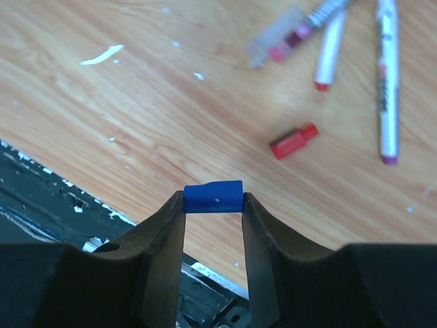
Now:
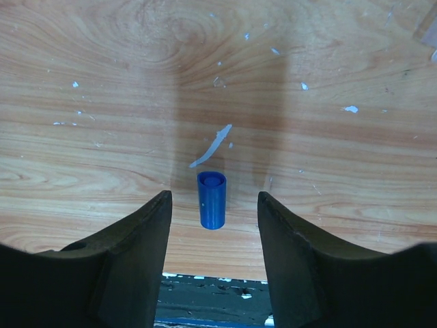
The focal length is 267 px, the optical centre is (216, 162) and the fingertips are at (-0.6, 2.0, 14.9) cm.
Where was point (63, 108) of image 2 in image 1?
out of view
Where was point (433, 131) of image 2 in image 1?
[242, 119]
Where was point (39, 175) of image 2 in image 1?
out of view
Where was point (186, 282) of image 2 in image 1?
[34, 171]
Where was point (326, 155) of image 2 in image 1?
[174, 103]
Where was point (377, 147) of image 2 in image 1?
[207, 114]
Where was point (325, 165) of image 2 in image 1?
[171, 111]
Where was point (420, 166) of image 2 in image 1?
[229, 143]
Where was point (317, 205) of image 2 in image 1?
[157, 142]
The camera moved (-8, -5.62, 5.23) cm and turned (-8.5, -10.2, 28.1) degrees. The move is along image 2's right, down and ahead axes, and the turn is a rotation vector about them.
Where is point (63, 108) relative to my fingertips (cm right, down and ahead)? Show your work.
Match in image 1: out of view, so can't triangulate
Depth by eye ≈ 13.4 cm
Right of the camera = (x - centre x) × depth / focal length = (63 - 216) × 13.4 / 267 = -7.7 cm
Down from the camera = (y - centre y) × depth / focal length = (108 - 162) × 13.4 / 267 = -2.7 cm
Offset = (right, down, depth) - fingertips = (-7.7, -2.7, 13.4) - (-0.6, 2.0, 14.9) = (-7.1, -4.7, -1.5) cm
Between the fingers? no
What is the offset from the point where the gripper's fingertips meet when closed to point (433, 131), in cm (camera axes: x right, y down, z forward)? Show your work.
Match in image 1: (242, 119)
Lens distortion: small
Without the rotation = (242, 119) rotated by (8.5, 10.2, -28.1) degrees = (256, 57)
Shift in x = 256 - 433 = -177 px
Pixels from centre = 256 - 216 = 40 px
Depth = (focal length × move right - pixels from centre × move ahead) / shift = (267 × (-8) - 40 × 5.23) / (-177) = (-2136 - 209.2) / (-177) = -2345.2 / (-177) = 13.2 cm
Right of the camera ≈ 10.9 cm
Down from the camera ≈ -1.6 cm
Offset = (right, down, depth) - fingertips = (10.9, -1.6, 13.2) - (-0.6, 2.0, 14.9) = (11.5, -3.6, -1.7) cm
Between the fingers? no
